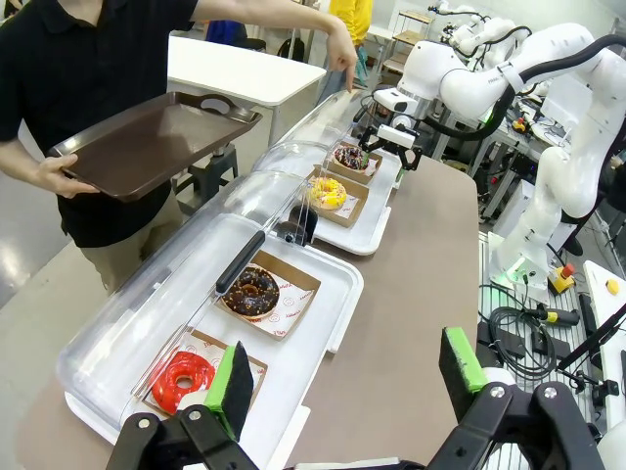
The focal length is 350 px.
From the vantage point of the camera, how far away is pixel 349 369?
0.518 m

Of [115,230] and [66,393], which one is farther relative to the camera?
[115,230]

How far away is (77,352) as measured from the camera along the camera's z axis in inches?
11.87

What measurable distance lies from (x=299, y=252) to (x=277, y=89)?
90.2 centimetres

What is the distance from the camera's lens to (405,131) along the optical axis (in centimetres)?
69.7

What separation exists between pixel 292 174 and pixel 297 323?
0.749 ft

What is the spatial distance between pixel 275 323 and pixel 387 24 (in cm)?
369.2

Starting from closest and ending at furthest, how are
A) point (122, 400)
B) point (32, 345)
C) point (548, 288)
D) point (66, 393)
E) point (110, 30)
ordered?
point (122, 400)
point (66, 393)
point (110, 30)
point (548, 288)
point (32, 345)

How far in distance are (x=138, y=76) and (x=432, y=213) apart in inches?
28.69

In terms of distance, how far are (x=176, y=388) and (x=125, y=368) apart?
0.123 meters

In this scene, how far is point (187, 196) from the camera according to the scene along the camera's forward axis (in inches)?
76.15

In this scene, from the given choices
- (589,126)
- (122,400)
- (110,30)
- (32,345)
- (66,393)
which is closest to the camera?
(122,400)

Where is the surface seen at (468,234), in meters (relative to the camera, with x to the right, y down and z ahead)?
(0.389, -0.014, 0.830)

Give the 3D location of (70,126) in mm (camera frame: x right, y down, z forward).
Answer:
(-400, -188, 470)

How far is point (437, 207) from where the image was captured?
2.878ft

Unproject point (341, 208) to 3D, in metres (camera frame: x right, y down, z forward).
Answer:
(0.065, -0.070, 0.775)

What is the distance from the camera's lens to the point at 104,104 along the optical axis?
500 millimetres

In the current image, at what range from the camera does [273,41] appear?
12.529 ft

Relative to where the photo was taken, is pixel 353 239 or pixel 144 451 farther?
pixel 353 239

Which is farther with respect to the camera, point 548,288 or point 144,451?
point 548,288

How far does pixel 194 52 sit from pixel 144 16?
1.201 metres

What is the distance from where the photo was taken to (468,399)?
0.099 meters

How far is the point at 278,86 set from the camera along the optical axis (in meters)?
1.316
